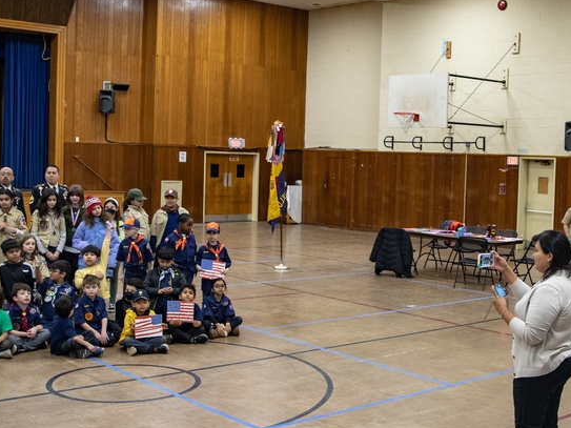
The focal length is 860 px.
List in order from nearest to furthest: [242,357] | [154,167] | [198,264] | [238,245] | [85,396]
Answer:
[85,396] < [242,357] < [198,264] < [238,245] < [154,167]

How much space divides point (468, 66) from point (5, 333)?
52.2 ft

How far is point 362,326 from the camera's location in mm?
10873

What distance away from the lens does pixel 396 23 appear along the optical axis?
23751 mm

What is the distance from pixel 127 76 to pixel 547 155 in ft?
36.4

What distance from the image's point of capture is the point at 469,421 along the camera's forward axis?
695 centimetres

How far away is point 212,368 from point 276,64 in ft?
60.6

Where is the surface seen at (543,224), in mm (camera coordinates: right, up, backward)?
(6096, -257, -20519)

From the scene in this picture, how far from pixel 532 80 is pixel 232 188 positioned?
9.38 meters

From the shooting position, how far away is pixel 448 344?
9.94m

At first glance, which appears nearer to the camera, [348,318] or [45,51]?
[348,318]

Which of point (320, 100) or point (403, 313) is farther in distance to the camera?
point (320, 100)

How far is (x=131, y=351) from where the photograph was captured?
880 cm

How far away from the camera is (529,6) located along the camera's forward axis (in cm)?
2048

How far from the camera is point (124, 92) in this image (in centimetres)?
2340

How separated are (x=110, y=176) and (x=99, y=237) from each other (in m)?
13.1

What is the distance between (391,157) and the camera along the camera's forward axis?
2369 cm

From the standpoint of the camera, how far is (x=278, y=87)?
25995 millimetres

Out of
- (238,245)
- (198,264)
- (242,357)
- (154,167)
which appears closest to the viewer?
(242,357)

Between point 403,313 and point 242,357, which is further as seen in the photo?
point 403,313

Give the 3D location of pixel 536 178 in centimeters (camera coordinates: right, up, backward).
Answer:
(600, 84, -2075)

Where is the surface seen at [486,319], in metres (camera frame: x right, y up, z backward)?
(2.71, -1.42, -11.63)

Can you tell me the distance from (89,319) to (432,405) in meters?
3.78
